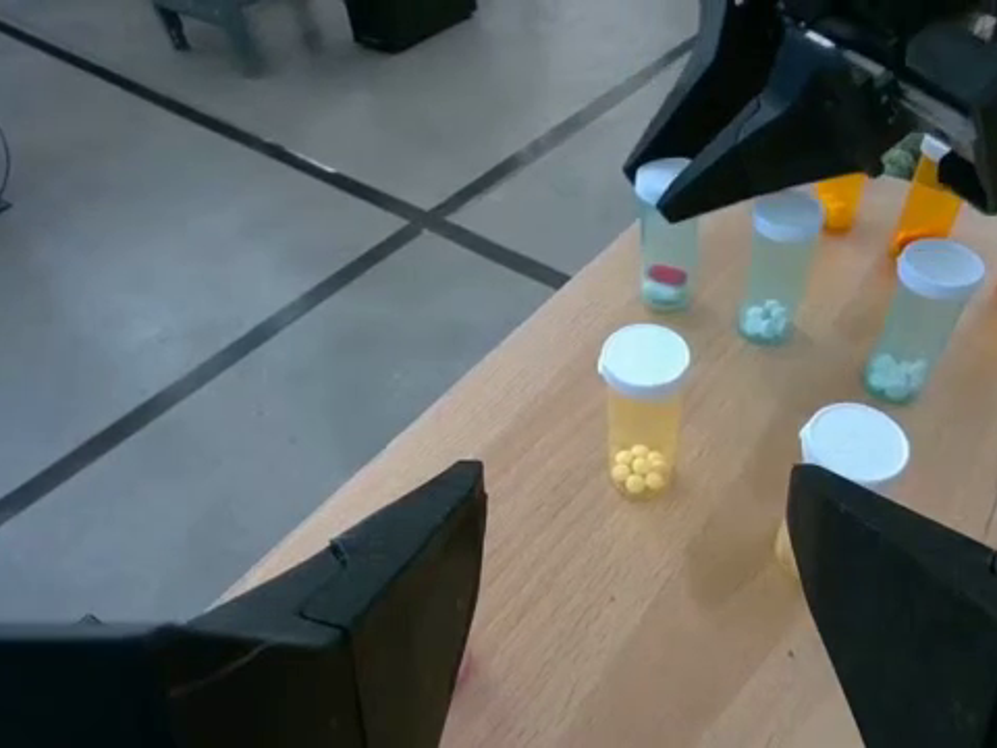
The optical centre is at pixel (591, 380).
Operator: What are the camera-frame x, y, z coordinates of the white-capped translucent green medicine bottle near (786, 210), in millimetres? The axes are x right, y down, z forward.
Robot: [74, -64, 254]
